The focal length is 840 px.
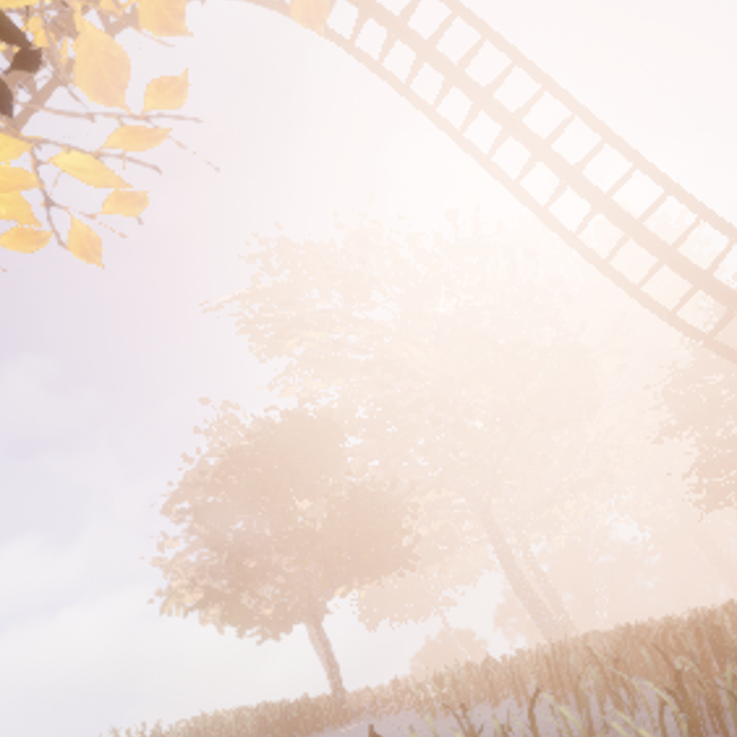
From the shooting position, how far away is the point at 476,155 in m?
20.8

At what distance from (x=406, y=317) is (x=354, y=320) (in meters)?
6.05

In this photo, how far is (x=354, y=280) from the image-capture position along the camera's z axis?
3814cm

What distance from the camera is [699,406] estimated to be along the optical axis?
32.1 m

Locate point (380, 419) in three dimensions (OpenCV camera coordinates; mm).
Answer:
(306, 2568, 38923)

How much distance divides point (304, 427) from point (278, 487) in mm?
3558

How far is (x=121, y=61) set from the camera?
13.5ft

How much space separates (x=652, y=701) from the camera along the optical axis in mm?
13561

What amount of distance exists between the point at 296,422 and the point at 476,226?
17.0 m

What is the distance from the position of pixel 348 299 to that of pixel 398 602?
1639 inches

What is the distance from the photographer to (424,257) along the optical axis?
44.0 meters

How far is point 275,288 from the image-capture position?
47.1 m

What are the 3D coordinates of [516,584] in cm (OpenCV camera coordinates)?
(679, 1048, 3996)

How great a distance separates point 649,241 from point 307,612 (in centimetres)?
2128

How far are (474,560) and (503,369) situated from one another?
1617 inches

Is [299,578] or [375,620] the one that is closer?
[299,578]

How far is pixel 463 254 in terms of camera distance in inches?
1777

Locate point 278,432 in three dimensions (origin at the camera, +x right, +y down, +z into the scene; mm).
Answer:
(-4031, 2893, 35286)

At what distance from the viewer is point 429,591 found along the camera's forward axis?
2916 inches
